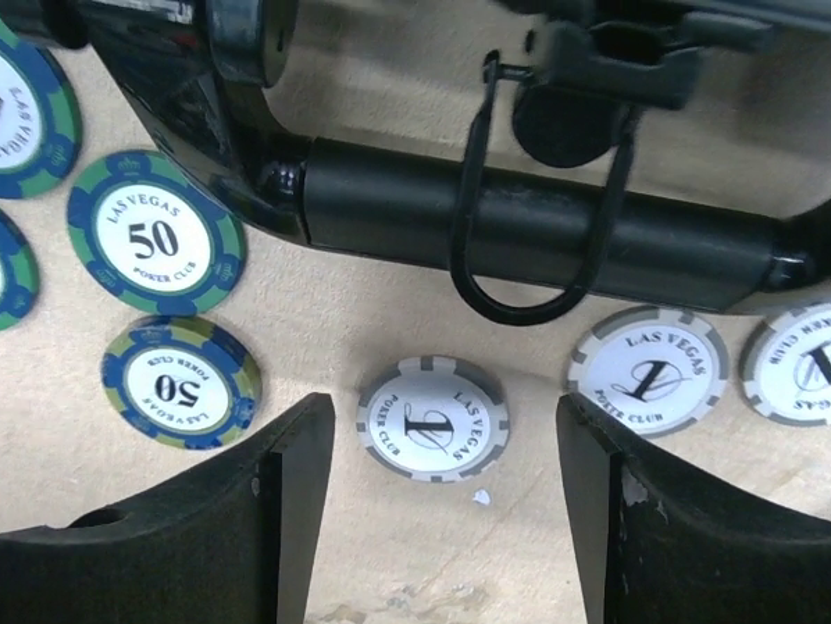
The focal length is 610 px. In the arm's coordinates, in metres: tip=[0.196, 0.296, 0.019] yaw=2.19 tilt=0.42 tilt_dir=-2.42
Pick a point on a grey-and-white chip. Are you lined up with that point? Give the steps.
Grey-and-white chip: pixel (431, 419)
Spot straight below the gripper: (445, 397)
Error right in the image: about -0.004 m
Error up in the image: about -0.007 m
Image right, in the arm's axes = (cos(yaw), sin(yaw)) = (cos(2.19), sin(2.19)) = (-0.580, 0.814)
Image up, in the arm's axes = (-sin(yaw), cos(yaw)) = (-0.814, -0.580)
Move = error right * image right + error up * image up = -0.004 * (-0.580, 0.814) + (-0.007) * (-0.814, -0.580) = (0.008, 0.001) m
Target = tip + move = (0.196, 0.296) + (0.008, 0.001) = (0.204, 0.297) m
Distance to move = sqrt(0.008^2 + 0.001^2) = 0.008 m
Lined up (within 0.02 m)? 0.008 < 0.02, so yes
